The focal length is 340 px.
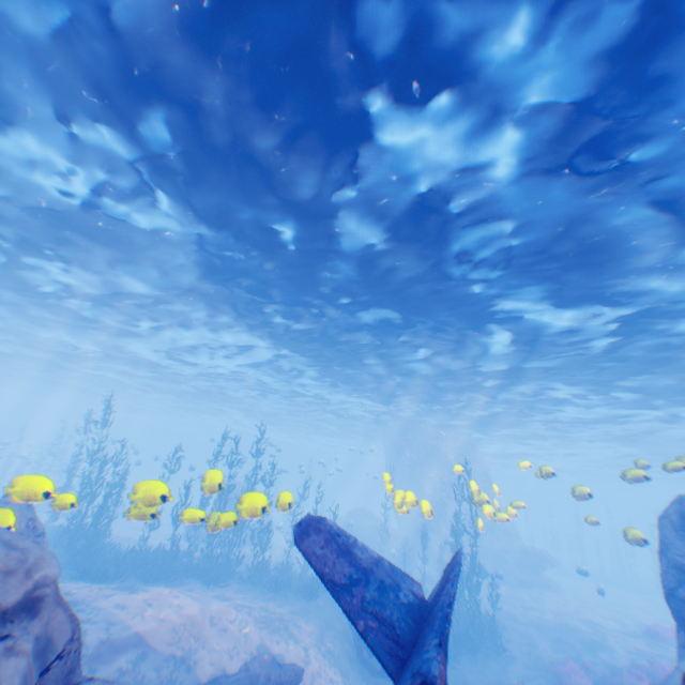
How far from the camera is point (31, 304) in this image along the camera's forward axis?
20.7 metres

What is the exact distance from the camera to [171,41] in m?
6.90

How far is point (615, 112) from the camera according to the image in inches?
274

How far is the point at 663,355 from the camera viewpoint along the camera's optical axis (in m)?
15.8

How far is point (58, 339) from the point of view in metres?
26.6

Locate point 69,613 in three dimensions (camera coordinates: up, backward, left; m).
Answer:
(-3.46, -4.36, 3.48)

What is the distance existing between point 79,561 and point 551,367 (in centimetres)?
2521

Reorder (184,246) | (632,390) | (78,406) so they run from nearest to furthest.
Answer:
(184,246) < (632,390) < (78,406)

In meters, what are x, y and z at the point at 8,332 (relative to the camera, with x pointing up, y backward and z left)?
(0.79, -26.64, 26.02)

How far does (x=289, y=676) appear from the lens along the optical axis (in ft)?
30.9

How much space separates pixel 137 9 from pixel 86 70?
7.20 feet

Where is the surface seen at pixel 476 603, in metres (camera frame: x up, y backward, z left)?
(-13.36, -17.56, -6.89)

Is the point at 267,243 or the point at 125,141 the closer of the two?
the point at 125,141

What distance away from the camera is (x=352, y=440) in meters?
53.9

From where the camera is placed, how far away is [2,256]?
15.9 m

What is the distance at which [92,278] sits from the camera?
1664cm

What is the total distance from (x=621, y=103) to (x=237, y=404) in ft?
130

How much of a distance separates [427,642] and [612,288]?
12.6 m

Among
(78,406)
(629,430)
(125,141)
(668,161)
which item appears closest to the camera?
(668,161)

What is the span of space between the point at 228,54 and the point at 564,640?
27.5 m

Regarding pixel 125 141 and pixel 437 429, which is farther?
pixel 437 429

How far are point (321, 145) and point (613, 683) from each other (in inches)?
895
